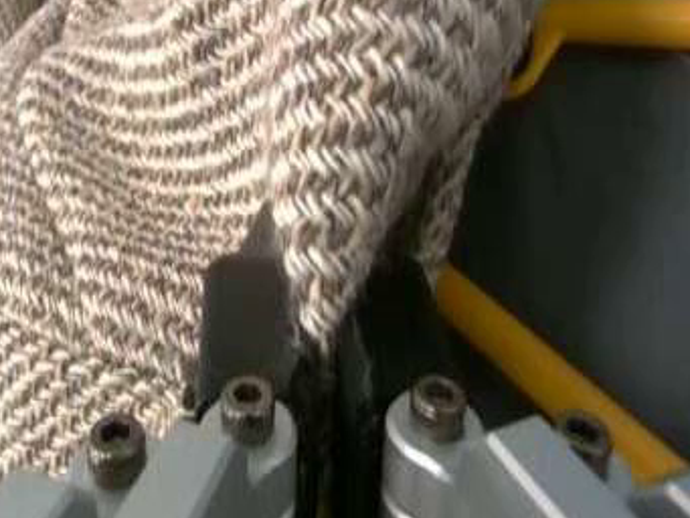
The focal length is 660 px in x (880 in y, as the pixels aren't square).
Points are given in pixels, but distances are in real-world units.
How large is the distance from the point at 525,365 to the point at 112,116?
0.386 ft

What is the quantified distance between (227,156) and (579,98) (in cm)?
11.6

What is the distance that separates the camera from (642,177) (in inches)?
7.68

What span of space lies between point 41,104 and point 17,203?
21 mm

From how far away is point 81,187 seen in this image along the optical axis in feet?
0.51

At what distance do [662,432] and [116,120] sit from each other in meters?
0.15

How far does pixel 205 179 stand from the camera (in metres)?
0.15

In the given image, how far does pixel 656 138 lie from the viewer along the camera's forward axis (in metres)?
0.20

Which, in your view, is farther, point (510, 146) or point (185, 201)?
point (510, 146)

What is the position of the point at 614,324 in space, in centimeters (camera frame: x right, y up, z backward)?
(6.9, -1.3, -18.5)

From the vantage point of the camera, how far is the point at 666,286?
18.4 cm

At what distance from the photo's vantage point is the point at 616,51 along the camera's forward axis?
209 millimetres

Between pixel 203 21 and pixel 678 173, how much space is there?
13.1 centimetres

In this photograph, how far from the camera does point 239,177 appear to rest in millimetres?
145

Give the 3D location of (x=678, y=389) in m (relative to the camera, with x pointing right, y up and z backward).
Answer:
(0.080, -0.024, -0.175)

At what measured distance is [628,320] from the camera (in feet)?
0.61

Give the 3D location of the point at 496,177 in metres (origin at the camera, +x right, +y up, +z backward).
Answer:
(0.045, 0.019, -0.212)

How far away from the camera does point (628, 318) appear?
0.18m

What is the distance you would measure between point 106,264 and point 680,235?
0.15 metres
